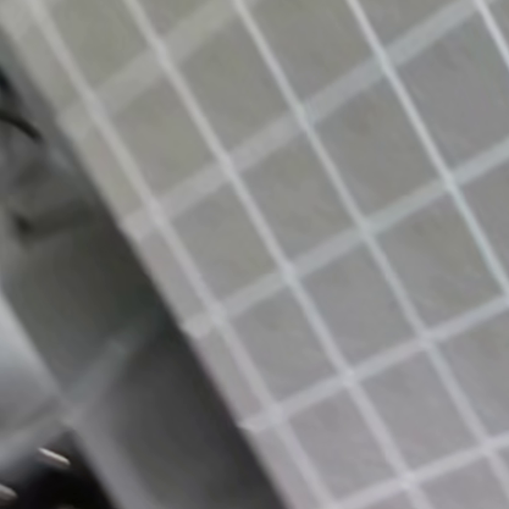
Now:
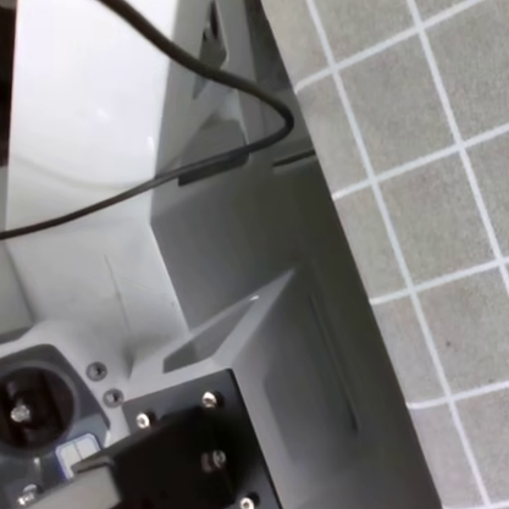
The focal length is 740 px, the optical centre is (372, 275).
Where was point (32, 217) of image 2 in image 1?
out of view
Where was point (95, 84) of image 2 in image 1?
out of view
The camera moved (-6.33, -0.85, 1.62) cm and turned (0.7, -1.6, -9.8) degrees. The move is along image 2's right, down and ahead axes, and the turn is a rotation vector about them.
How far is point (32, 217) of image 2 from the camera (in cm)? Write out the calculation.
Match in image 1: out of view, so can't triangulate
Depth by eye ~ 37.6 cm
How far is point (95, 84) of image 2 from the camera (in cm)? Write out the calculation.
Match in image 1: out of view, so can't triangulate
Depth by eye ~ 31.2 cm
